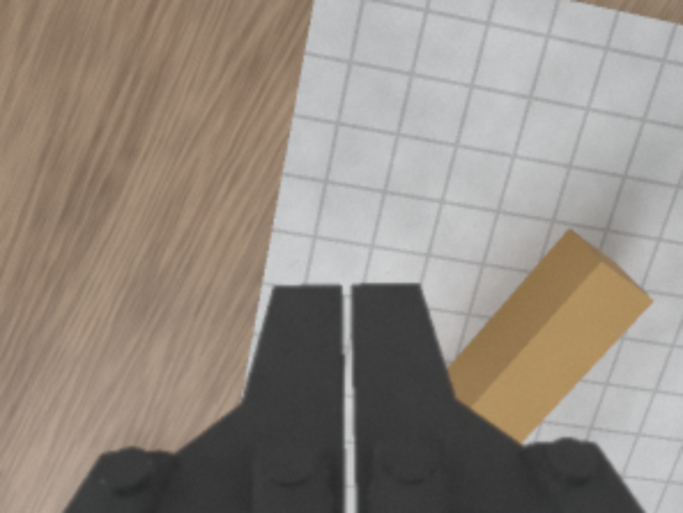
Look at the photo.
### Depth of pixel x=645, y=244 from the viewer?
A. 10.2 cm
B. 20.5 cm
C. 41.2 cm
C

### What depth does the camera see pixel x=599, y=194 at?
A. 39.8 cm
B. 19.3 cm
A

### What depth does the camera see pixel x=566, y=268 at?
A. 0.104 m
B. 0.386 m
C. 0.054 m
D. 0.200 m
B

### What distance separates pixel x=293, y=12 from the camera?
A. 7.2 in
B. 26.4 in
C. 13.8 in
C

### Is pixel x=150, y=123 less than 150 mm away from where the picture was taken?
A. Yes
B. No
B

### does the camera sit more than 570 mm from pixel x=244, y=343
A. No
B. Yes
A

